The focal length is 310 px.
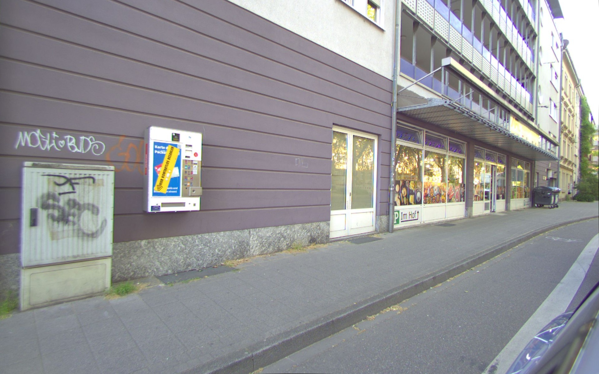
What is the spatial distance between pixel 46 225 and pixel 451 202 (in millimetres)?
11717

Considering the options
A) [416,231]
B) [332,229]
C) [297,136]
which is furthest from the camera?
[416,231]

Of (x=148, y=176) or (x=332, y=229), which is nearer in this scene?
(x=148, y=176)

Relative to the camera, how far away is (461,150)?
12.7 meters

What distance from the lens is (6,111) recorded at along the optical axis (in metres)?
3.09

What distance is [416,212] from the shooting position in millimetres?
9486

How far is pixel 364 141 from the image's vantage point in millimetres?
7693

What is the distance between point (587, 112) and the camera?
44534mm

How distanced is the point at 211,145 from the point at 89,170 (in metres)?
1.69

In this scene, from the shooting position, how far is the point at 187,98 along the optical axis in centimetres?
435

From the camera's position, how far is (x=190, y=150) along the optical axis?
415 cm

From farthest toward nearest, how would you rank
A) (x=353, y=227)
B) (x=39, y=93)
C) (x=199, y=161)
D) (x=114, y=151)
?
(x=353, y=227), (x=199, y=161), (x=114, y=151), (x=39, y=93)

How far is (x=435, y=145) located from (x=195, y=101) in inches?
422

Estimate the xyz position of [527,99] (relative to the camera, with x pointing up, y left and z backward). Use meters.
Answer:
(5.13, -14.75, -19.68)

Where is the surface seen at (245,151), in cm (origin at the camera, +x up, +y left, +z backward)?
(51, 81, -503)

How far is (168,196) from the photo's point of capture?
12.9 feet

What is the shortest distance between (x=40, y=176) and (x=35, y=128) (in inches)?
23.3

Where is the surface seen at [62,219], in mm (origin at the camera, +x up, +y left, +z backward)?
(-352, 2368, -3147)

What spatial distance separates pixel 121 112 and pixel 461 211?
40.0ft

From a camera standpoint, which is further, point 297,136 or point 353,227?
point 353,227

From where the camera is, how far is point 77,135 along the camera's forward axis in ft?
11.5

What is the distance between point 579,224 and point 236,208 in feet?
48.5

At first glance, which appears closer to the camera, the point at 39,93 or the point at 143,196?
the point at 39,93
